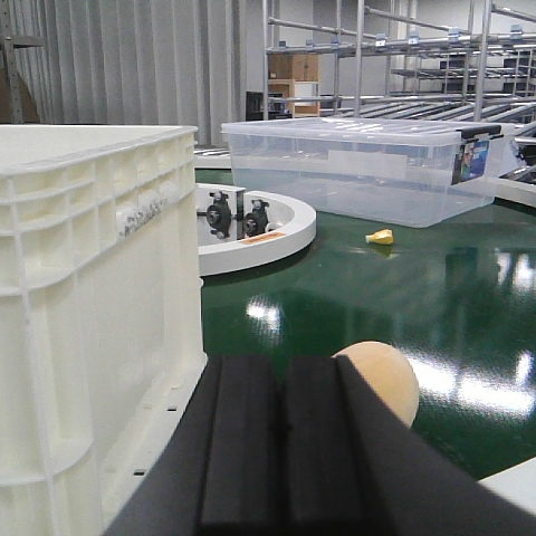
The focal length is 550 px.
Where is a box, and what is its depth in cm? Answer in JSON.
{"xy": [55, 303], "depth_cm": 26.0}
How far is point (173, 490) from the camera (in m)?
0.076
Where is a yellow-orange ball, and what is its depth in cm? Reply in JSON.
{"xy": [388, 374], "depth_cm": 40.4}
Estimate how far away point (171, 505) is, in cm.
7.3
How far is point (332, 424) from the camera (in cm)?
9.2
